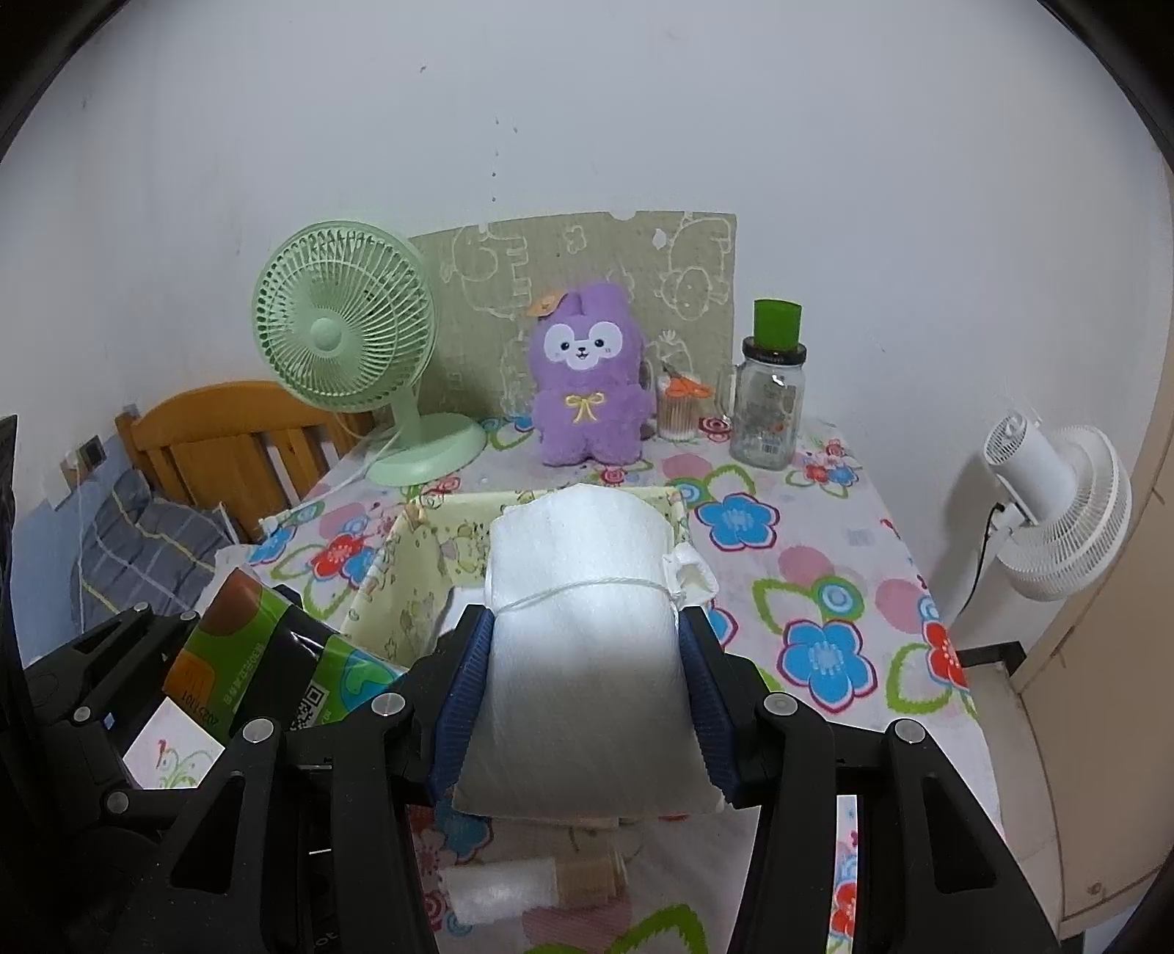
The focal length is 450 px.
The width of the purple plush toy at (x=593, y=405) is 121 mm.
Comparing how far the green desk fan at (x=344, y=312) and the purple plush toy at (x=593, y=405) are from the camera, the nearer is the green desk fan.
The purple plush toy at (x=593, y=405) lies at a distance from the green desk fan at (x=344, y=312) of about 282 mm.
